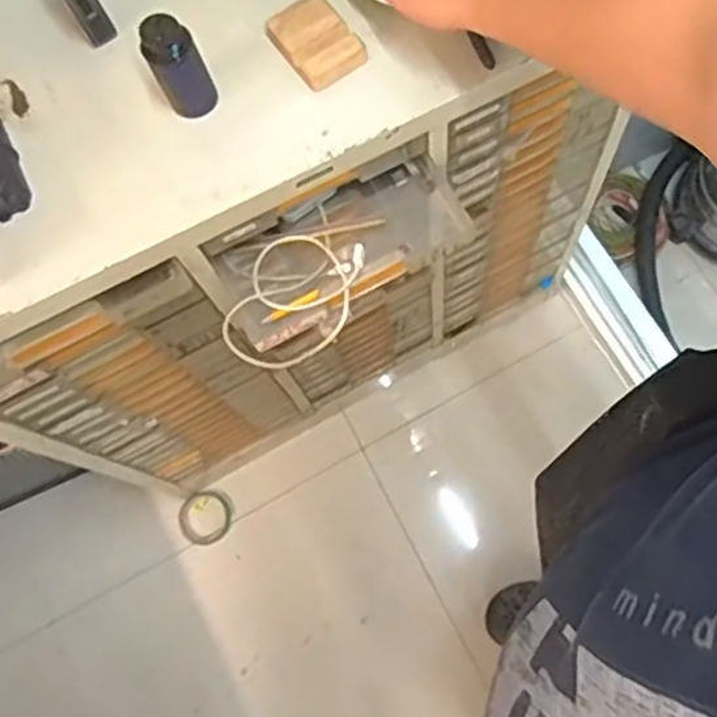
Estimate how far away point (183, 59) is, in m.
0.637
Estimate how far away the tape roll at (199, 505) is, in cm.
141.6
